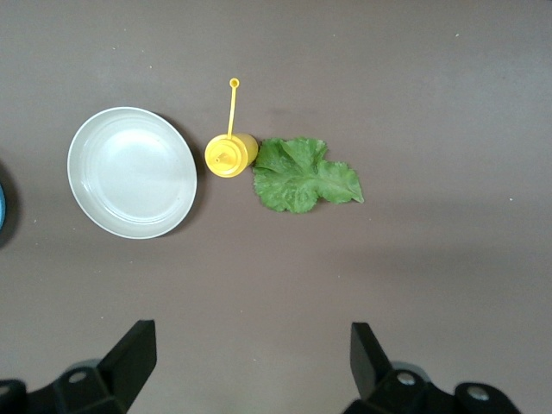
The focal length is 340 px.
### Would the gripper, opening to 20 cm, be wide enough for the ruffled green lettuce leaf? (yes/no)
Yes.

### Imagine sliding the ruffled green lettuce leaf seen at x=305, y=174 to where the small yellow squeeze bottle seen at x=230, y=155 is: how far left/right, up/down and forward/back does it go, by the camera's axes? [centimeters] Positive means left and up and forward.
[9.1, 0.6, -14.2]

